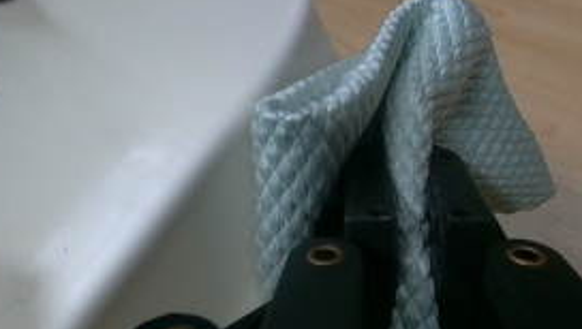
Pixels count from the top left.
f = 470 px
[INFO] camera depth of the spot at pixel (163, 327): 0.06 metres
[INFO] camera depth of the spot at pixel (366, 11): 0.33 metres
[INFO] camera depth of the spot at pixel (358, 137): 0.09 metres
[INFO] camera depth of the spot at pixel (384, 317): 0.08 metres
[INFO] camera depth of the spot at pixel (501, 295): 0.06 metres
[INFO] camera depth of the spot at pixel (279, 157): 0.09 metres
